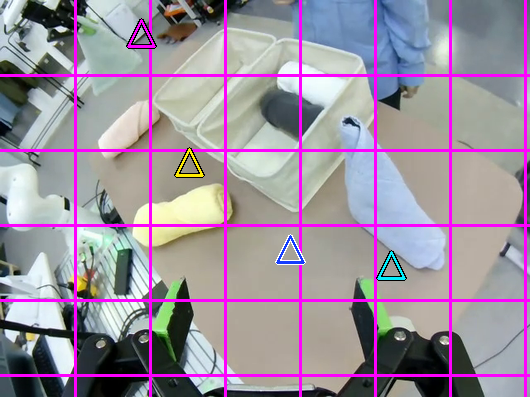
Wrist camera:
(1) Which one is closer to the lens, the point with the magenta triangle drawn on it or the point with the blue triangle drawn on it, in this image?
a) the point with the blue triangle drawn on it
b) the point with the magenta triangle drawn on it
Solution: a)
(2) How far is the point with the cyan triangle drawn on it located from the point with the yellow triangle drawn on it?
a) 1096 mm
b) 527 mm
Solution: b)
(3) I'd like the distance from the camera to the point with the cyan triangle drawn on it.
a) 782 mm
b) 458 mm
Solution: b)
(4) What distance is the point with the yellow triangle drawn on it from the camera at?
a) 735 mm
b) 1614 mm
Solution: a)
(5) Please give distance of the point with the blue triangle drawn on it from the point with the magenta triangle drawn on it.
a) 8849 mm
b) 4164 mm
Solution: b)
